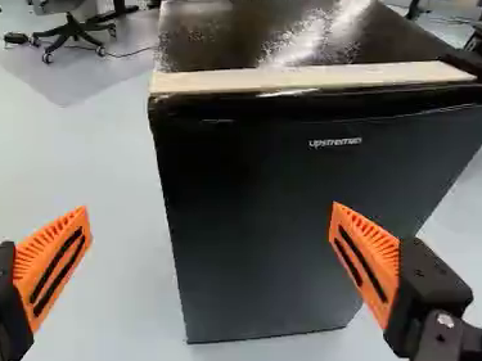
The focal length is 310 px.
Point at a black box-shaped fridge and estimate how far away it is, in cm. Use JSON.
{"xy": [296, 104], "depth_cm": 37.4}
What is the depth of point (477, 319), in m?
0.91
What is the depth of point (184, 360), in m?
0.84
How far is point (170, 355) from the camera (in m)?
0.85
